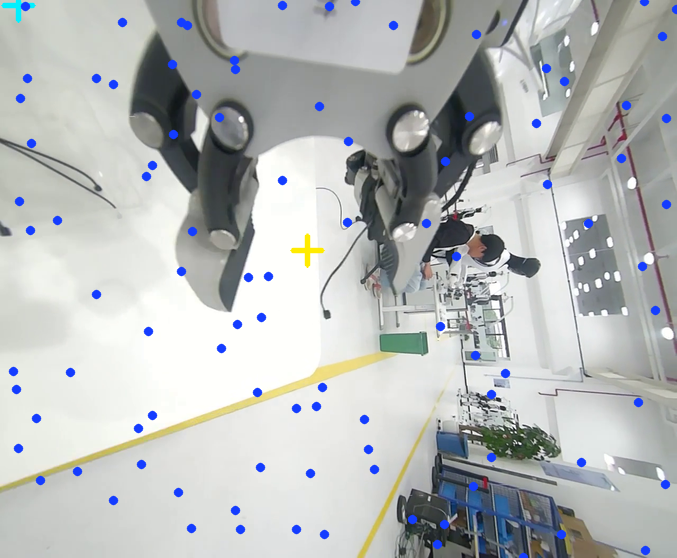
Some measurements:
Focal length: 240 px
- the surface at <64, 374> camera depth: 0.19 m
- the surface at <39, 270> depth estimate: 0.18 m
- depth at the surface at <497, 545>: 3.04 m
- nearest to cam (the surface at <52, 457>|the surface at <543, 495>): The surface at <52, 457>
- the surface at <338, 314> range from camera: 1.94 m
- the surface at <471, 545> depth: 2.64 m
